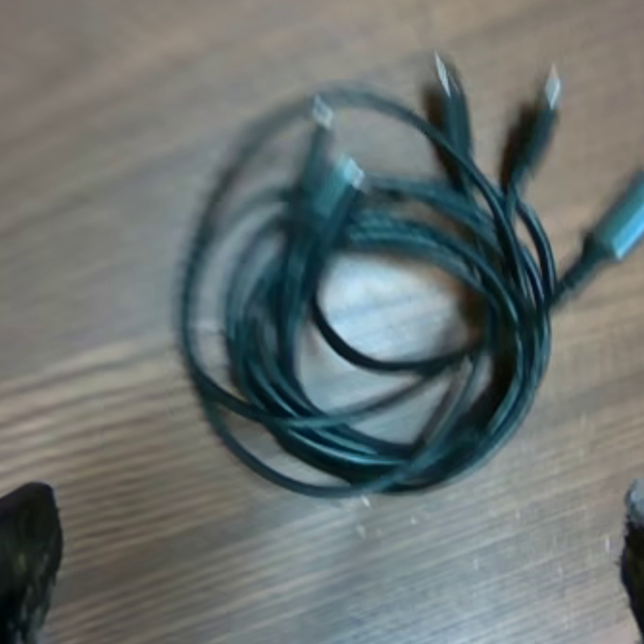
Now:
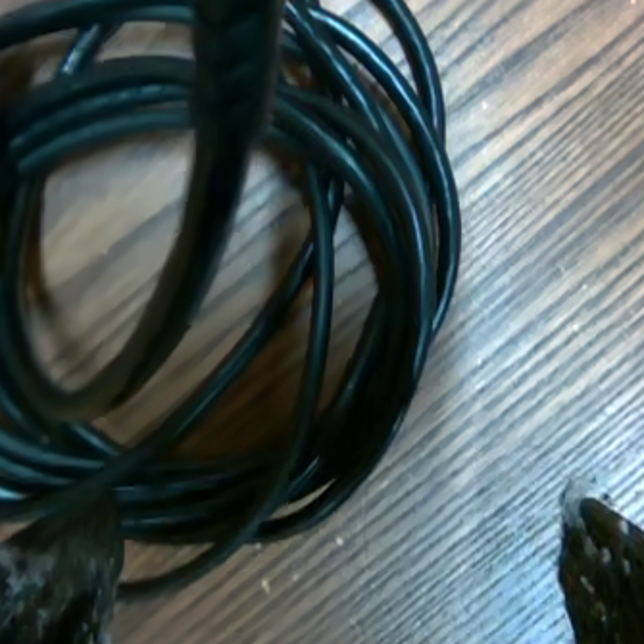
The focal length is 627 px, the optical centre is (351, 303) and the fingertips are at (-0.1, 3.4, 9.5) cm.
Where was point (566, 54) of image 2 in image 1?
[618, 311]
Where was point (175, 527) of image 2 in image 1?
[337, 463]
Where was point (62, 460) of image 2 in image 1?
[292, 406]
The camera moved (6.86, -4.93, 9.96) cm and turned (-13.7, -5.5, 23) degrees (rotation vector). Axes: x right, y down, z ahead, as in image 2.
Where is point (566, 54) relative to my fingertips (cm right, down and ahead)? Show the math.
In image 1: (618, 311)
Lens distortion: small
With the camera's turn undone = (618, 311) rotated by (13.7, 5.5, -23) degrees = (654, 29)
Parallax in x = 654 - 566 = 88 px
Pixels from centre = 654 - 351 = 303 px
Depth = (focal length * move right - pixels from centre * move ahead) / parallax = (627 * 6.86 - 303 * 9.96) / 88 = (4301.22 - 3017.88) / 88 = 1283.34 / 88 = 14.6 cm
Right of the camera = (x - centre x) * depth / focal length = (566 - 351) * 14.6 / 627 = 5.0 cm
Down from the camera = (y - centre y) * depth / focal length = (54 - 303) * 14.6 / 627 = -5.8 cm
From the fingertips = (right, down, depth) - fingertips = (5.0, -5.8, 14.6) - (-0.1, 3.4, 9.5) = (5.1, -9.2, 5.1) cm
Would closing now pinch that exact spot? no
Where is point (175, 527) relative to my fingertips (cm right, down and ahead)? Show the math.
In image 1: (337, 463)
Lens distortion: small
With the camera's turn undone = (337, 463) rotated by (13.7, 5.5, -23) degrees = (428, 295)
Parallax in x = 428 - 175 = 253 px
Pixels from centre = 428 - 351 = 77 px
Depth = (focal length * move right - pixels from centre * move ahead) / parallax = (627 * 6.86 - 77 * 9.96) / 253 = (4301.22 - 766.92) / 253 = 3534.3 / 253 = 14.0 cm
Right of the camera = (x - centre x) * depth / focal length = (175 - 351) * 14.0 / 627 = -3.9 cm
Down from the camera = (y - centre y) * depth / focal length = (527 - 303) * 14.0 / 627 = 5.0 cm
From the fingertips = (right, down, depth) - fingertips = (-3.9, 5.0, 14.0) - (-0.1, 3.4, 9.5) = (-3.8, 1.6, 4.5) cm
Would closing now pinch that exact spot? no
